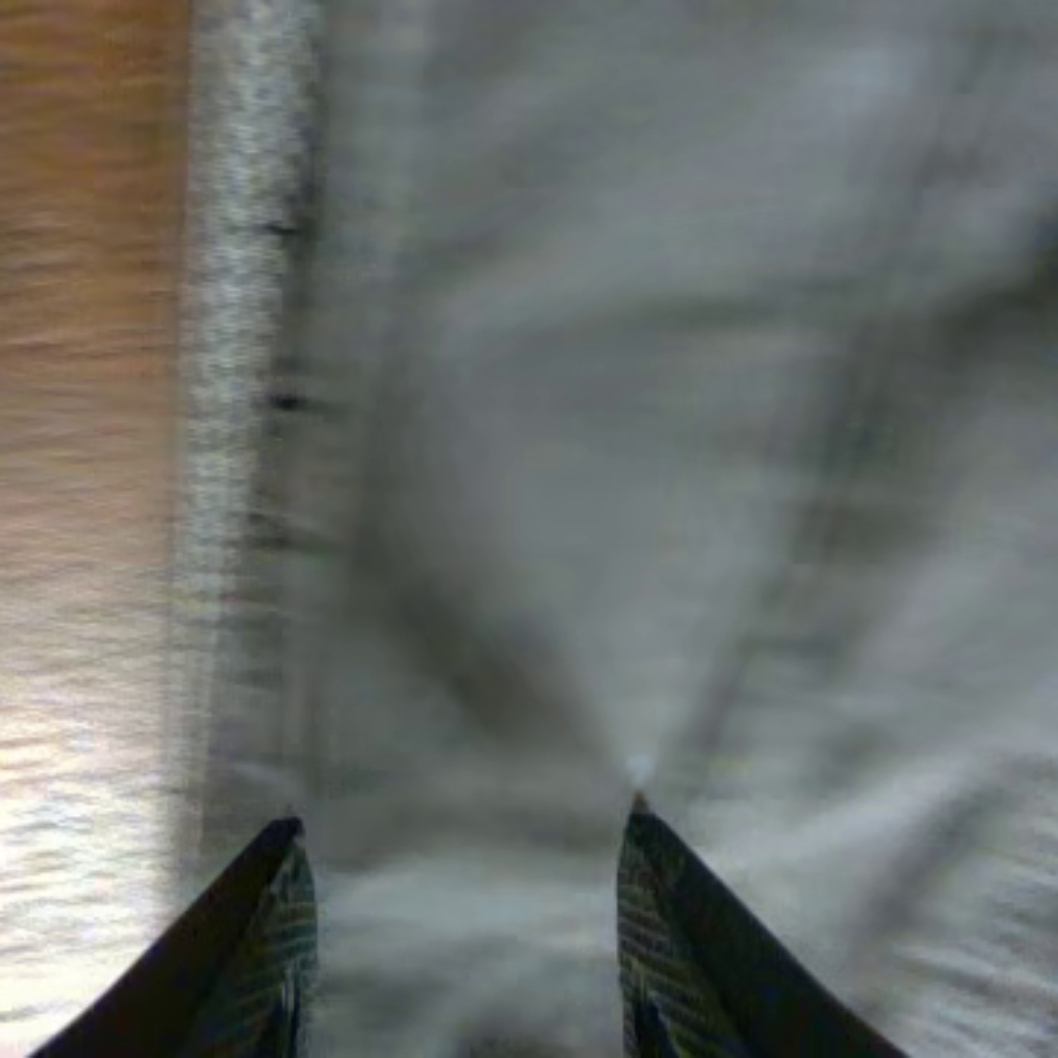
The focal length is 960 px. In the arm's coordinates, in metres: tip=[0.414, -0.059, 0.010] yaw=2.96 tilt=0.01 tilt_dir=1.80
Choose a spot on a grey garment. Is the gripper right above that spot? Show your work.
Grey garment: at (839, 465)
Spot straight below the gripper: (466, 723)
Error right in the image ≈ 0.041 m
Error up in the image ≈ 0.033 m
Image right, in the arm's axes = (cos(yaw), sin(yaw)) = (cos(2.96), sin(2.96)) = (-0.984, 0.181)
Image up, in the arm's axes = (-sin(yaw), cos(yaw)) = (-0.181, -0.984)
Move = error right × image right + error up × image up = 0.041 × (-0.984, 0.181) + 0.033 × (-0.181, -0.984) = (-0.046, -0.025) m
New position = tip + move = (0.414, -0.059) + (-0.046, -0.025) = (0.368, -0.084) m
Length of the move = √((-0.046)² + (-0.025)²) = 0.052 m
Lined up (within 0.02 m)? 0.052 ≥ 0.02, so no
